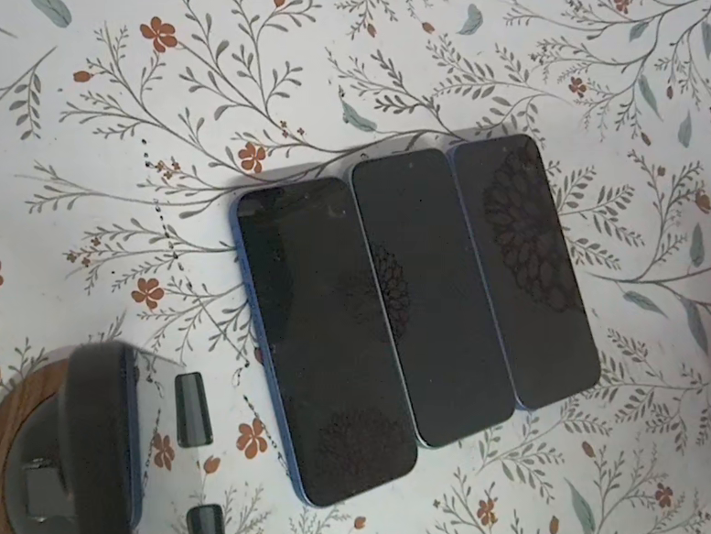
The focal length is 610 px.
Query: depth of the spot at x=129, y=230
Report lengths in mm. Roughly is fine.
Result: approximately 272 mm
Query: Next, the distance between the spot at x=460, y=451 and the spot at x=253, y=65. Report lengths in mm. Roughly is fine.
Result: approximately 225 mm
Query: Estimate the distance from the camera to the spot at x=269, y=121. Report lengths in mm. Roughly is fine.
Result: approximately 330 mm
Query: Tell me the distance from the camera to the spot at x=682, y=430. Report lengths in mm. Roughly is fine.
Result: approximately 467 mm
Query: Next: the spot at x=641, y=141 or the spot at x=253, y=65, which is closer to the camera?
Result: the spot at x=253, y=65
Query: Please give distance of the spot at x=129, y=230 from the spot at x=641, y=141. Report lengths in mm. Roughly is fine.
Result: approximately 382 mm
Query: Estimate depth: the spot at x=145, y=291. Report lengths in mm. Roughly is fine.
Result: approximately 271 mm
